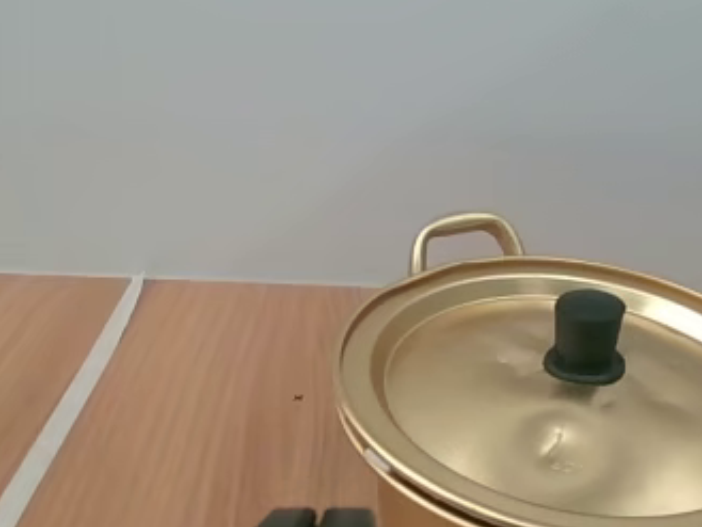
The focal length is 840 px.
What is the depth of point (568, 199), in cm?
47.1
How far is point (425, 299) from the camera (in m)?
0.329
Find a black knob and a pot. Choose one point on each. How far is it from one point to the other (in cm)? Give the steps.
Black knob: at (587, 359), depth ≈ 27.5 cm
Pot: at (592, 444), depth ≈ 25.6 cm
Difference across the image ≈ 2.6 cm
Depth difference = 27.5 - 25.6 = 1.9 cm
Total distance = √(difference across the image² + depth difference²) = √(2.6² + 1.9²) = 3.2 cm
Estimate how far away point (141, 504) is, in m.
0.329
